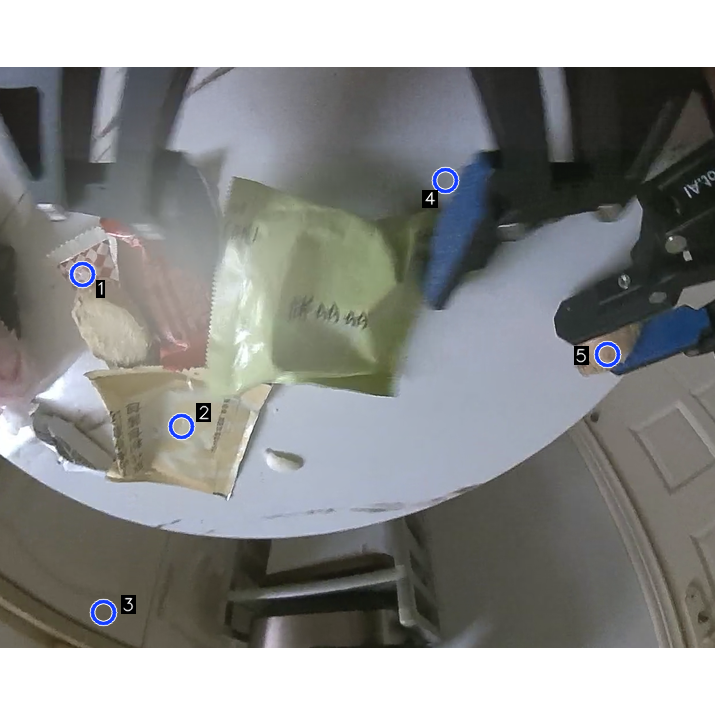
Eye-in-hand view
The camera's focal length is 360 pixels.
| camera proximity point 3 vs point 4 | point 4 |
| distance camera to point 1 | 10.4 centimeters |
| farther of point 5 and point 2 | point 2 |
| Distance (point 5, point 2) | 19.2 centimeters |
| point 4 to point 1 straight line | 13.8 centimeters |
